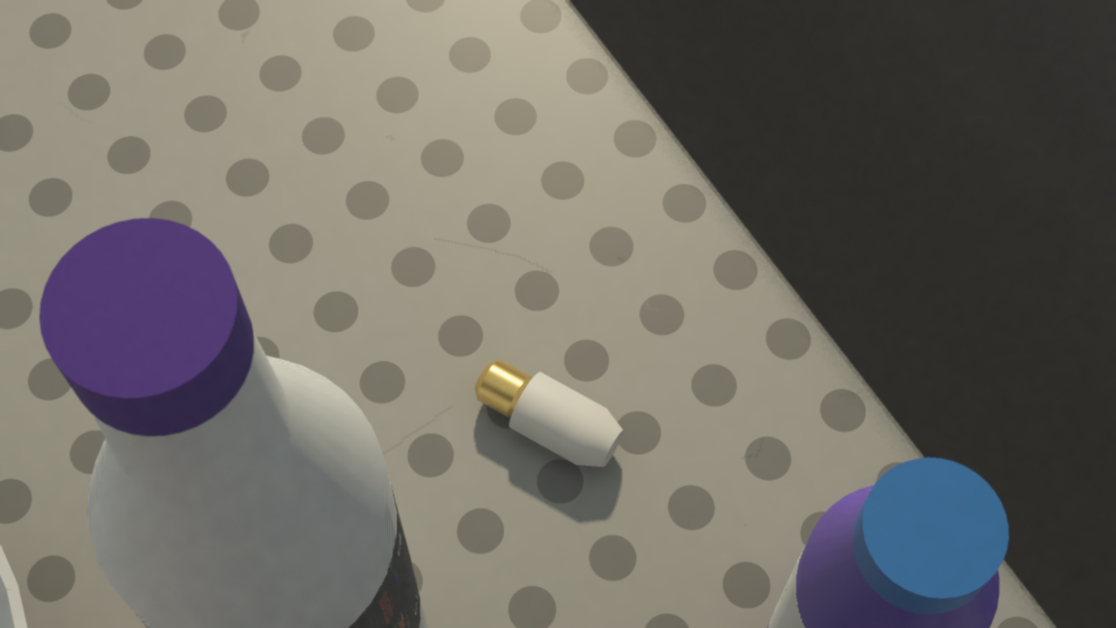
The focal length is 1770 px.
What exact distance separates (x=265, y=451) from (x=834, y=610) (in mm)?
144

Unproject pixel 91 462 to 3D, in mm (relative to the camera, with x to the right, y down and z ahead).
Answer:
(-132, 42, 502)

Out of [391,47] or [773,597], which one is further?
[391,47]

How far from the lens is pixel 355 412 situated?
1.167 ft

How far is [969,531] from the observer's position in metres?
0.363

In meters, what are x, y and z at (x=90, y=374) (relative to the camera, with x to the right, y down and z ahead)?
(-0.070, 0.009, 0.264)

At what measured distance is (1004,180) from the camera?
1.992 ft

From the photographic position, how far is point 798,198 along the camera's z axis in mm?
777

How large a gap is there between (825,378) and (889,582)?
157mm

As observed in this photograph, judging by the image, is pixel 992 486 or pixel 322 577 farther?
pixel 992 486

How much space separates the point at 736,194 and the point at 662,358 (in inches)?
13.28

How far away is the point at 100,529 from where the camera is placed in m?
0.340

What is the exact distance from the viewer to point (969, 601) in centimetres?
37.6

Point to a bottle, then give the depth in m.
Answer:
(902, 555), 0.360 m

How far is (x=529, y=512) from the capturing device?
0.496 metres

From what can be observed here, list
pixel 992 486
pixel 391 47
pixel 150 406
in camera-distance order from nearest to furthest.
1. pixel 150 406
2. pixel 391 47
3. pixel 992 486

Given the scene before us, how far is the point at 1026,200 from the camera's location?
601 millimetres

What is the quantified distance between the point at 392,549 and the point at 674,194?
0.651 ft
